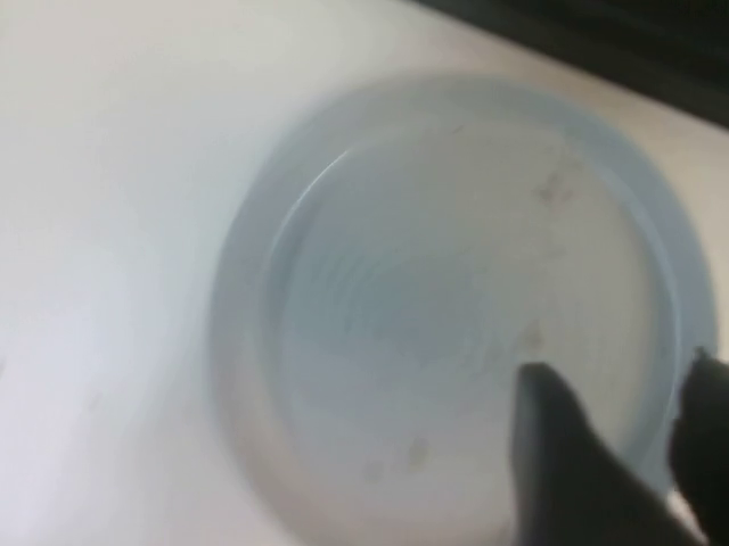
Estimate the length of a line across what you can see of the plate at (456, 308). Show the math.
True size ≈ 19.6 cm
Edges: (211, 310), (714, 310)
Size in pixels = 714 − 211 = 503 px
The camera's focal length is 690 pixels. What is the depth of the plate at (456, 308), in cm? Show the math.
Distance from the camera = focal length × true size ÷ size in pixels = 690 × 19.6 ÷ 503 = 26.9 cm
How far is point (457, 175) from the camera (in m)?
0.260
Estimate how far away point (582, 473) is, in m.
0.100
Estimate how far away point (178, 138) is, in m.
0.332
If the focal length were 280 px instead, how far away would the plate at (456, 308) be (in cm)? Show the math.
Distance from the camera = focal length × true size ÷ size in pixels = 280 × 19.6 ÷ 503 = 10.9 cm
